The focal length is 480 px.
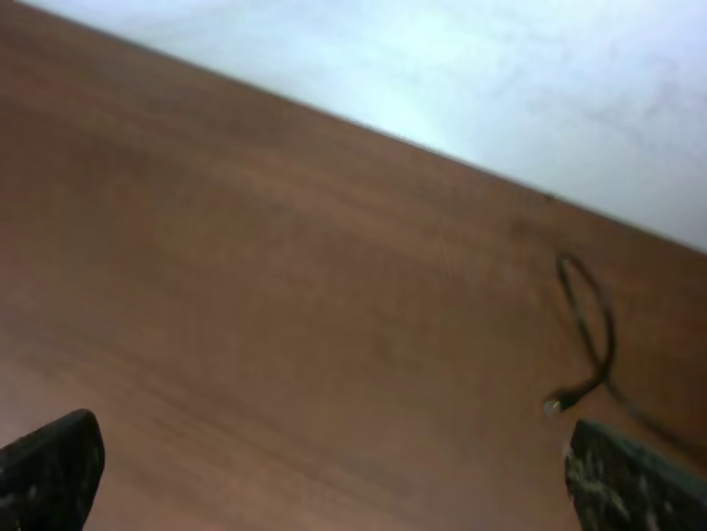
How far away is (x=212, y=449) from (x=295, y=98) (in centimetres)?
44.1

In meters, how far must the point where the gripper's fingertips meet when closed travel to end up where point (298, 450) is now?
0.396

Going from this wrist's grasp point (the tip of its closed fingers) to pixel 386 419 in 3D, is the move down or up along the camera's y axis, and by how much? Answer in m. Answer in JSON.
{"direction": "down", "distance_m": 0.119}

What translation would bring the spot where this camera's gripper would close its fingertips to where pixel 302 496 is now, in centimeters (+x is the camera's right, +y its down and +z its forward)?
(-4.4, 18.1, 34.9)

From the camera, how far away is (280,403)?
0.476 m

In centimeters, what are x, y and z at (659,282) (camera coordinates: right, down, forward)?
(36.0, 2.0, 57.0)

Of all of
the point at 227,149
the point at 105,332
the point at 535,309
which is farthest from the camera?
the point at 227,149

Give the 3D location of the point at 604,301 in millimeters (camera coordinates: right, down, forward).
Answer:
(287, 41, 554)

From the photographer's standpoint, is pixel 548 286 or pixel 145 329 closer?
pixel 145 329

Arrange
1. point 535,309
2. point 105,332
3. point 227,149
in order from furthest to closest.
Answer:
1. point 227,149
2. point 535,309
3. point 105,332

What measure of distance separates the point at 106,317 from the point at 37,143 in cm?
25.6

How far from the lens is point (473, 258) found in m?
0.561

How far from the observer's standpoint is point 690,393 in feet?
1.701

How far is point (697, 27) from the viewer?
383mm

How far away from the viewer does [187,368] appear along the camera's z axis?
48.2 centimetres

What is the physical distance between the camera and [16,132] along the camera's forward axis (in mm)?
578

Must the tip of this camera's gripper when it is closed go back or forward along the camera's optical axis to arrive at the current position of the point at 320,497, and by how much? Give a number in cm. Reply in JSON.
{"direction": "forward", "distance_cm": 35.0}

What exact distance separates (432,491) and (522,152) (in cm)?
38.5

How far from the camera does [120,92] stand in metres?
0.616

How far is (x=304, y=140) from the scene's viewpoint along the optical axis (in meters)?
0.609

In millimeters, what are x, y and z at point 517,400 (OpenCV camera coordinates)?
(170, 139, 499)

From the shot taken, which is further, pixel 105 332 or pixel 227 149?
pixel 227 149

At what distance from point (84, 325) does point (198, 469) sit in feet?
0.633

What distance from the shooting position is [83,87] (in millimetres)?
615

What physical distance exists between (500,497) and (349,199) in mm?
355

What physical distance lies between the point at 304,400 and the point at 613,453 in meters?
0.423

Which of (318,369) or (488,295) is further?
(488,295)
